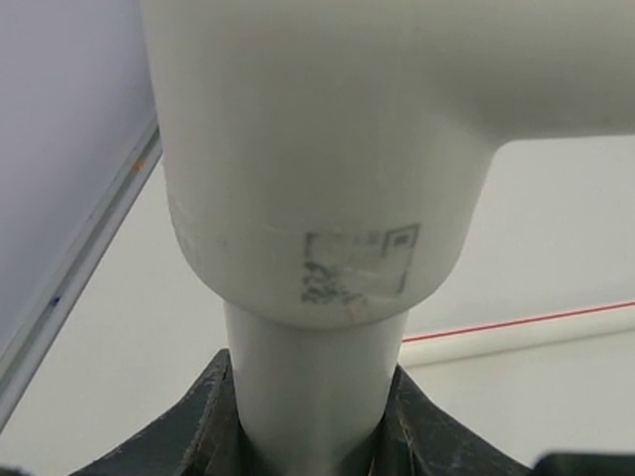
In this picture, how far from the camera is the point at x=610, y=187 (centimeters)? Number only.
59.7

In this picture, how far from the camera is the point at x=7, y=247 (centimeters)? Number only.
49.7

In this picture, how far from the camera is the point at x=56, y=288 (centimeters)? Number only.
52.5

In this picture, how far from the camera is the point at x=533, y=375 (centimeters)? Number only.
44.9

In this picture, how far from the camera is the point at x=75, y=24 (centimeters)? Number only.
54.3

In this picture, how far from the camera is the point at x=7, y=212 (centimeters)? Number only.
49.1

